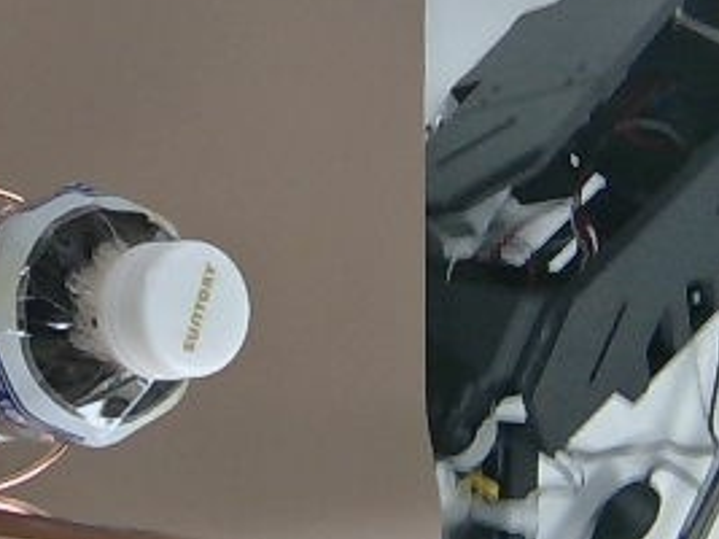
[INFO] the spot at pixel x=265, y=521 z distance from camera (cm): 62
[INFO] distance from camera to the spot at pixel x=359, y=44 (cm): 67
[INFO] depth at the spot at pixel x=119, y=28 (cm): 57
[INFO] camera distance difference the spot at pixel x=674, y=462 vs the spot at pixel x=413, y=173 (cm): 28
